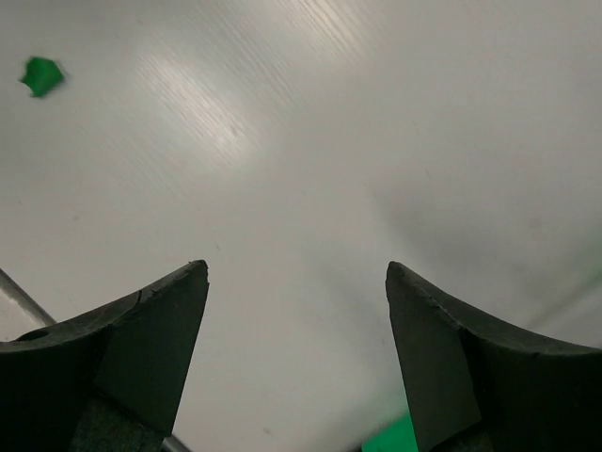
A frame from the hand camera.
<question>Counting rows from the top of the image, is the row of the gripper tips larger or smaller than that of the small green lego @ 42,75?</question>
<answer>larger</answer>
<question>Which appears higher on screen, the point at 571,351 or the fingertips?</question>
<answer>the fingertips</answer>
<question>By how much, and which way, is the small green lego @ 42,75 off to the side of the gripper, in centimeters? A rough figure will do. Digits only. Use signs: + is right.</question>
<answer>-21</answer>
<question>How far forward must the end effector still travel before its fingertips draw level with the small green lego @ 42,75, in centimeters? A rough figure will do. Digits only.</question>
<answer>19</answer>
